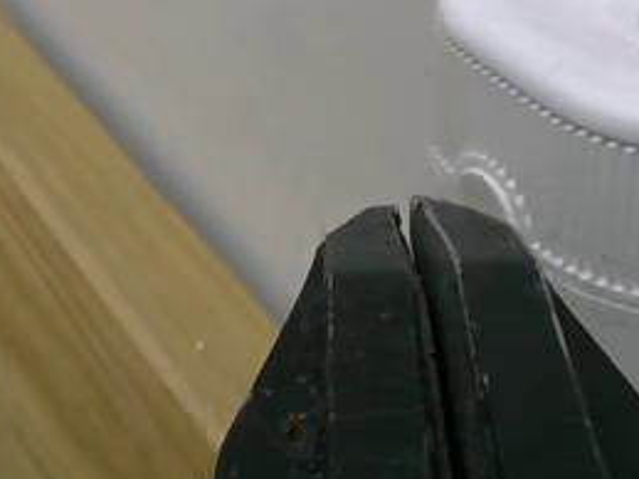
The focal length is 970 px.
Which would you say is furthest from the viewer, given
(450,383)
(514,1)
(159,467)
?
(159,467)

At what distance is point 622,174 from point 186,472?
0.928 ft

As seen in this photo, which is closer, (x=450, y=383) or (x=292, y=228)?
(x=450, y=383)

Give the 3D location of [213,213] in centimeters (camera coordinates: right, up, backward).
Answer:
(-4.9, 1.2, -45.0)

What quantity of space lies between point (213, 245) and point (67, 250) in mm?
67

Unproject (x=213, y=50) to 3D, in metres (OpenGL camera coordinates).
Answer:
(-0.044, 0.078, -0.399)

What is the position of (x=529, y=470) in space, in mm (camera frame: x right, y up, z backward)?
(13, -15, -64)

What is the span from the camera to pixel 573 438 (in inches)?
2.61

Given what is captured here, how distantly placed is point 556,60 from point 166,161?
378 mm

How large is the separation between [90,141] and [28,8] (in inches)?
5.05

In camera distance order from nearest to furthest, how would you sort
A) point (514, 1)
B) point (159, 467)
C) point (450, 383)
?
point (450, 383) → point (514, 1) → point (159, 467)

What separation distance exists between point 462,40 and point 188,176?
1.145 feet

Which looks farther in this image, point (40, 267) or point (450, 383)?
point (40, 267)

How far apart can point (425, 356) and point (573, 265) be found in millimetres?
44

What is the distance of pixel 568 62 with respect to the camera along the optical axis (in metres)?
0.109

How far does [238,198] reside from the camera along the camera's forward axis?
42.7 cm

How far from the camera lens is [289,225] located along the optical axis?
39.7 centimetres

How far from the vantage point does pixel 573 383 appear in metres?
0.070

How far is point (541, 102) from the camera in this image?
0.106 m

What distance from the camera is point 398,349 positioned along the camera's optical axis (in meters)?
0.071

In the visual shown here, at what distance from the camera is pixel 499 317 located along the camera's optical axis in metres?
0.074

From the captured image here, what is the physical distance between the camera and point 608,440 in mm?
68
